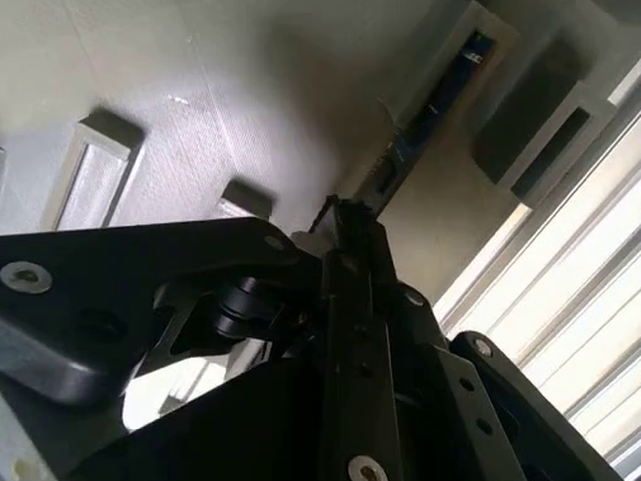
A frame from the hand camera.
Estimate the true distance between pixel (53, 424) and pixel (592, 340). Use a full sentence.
The distance from pixel (53, 424) to pixel (592, 340) is 20.6 centimetres.
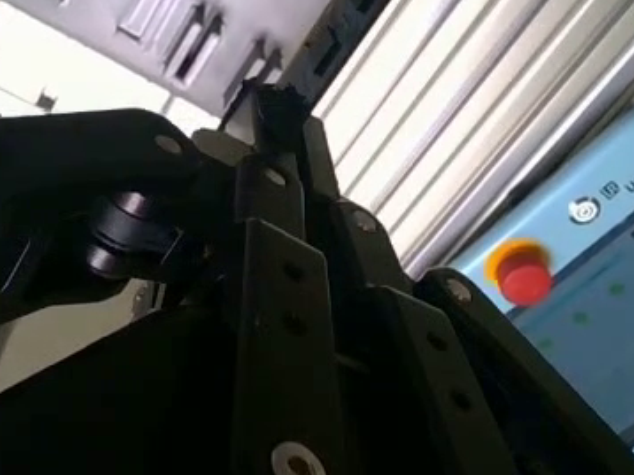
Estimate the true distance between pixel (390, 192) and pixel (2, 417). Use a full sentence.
The distance from pixel (390, 192) to pixel (2, 417) is 37.2 centimetres.
